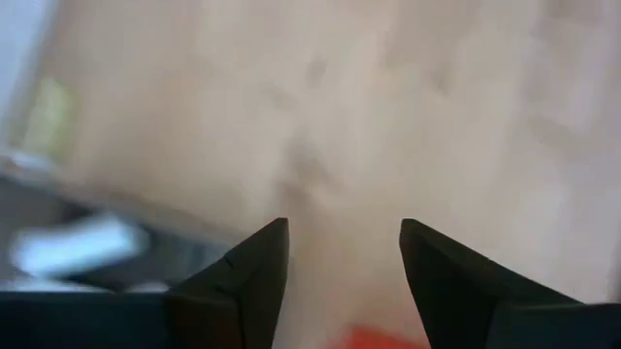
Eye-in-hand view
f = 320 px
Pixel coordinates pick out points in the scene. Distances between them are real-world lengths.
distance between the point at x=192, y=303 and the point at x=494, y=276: 6.0 cm
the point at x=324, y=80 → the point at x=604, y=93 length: 22.8 cm
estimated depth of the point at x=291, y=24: 24.0 cm
